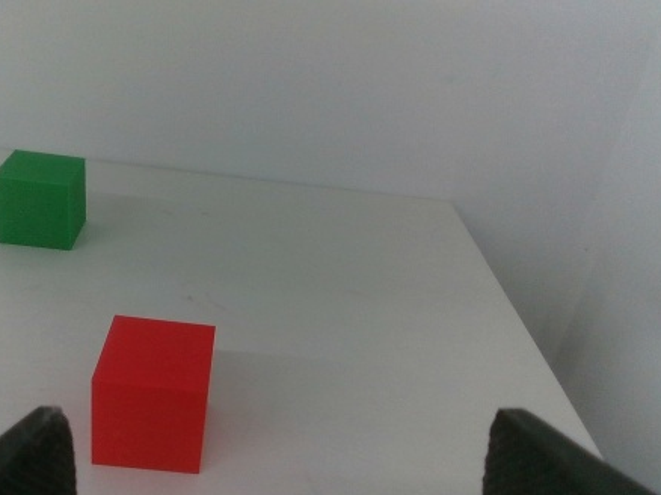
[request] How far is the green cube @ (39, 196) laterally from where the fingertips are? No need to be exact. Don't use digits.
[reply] Left by one hundred fifty-two millimetres.
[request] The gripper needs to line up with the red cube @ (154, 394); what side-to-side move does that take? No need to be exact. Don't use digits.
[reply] Left by forty-eight millimetres.
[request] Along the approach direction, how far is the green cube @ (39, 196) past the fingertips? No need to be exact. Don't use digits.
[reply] Three hundred sixty millimetres.
